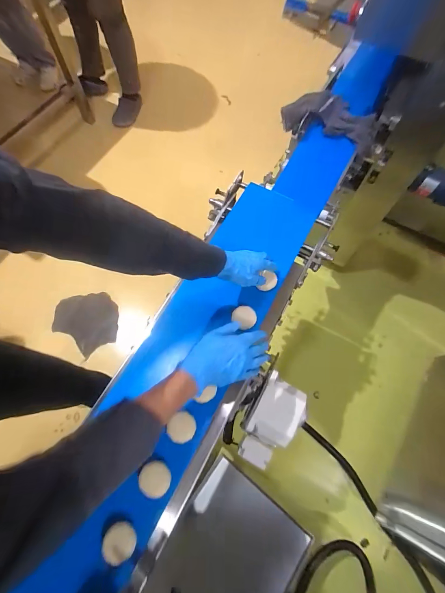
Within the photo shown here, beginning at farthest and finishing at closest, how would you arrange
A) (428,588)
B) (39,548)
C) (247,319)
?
1. (428,588)
2. (247,319)
3. (39,548)

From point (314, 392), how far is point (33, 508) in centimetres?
111.0

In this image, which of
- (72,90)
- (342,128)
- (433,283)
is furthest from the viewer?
(72,90)

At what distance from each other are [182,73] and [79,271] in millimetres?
1683

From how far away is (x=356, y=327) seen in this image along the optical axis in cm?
134.9

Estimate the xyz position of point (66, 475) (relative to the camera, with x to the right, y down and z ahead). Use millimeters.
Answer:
(-160, 184, 299)

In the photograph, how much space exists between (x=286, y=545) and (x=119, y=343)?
957mm

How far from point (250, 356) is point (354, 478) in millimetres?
954

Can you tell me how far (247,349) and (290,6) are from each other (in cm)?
152.7

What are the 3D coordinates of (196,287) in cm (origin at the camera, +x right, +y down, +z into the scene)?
(-5.7, -1.9, 63.6)

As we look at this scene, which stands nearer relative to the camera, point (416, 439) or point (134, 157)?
point (416, 439)

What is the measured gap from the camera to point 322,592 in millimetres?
995

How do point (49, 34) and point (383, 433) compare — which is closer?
point (383, 433)

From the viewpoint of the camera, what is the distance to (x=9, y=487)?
0.276 meters

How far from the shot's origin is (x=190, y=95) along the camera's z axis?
2.291 metres

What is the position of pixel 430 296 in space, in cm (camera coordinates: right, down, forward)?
(107.1, 0.1, 150.2)

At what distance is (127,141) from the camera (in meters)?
1.818

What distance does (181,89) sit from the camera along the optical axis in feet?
7.391

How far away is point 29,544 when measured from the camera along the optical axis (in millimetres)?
253

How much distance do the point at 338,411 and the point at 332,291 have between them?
53.4 cm

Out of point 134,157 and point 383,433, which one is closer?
point 383,433

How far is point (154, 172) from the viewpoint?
6.087 feet

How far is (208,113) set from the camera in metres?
2.362
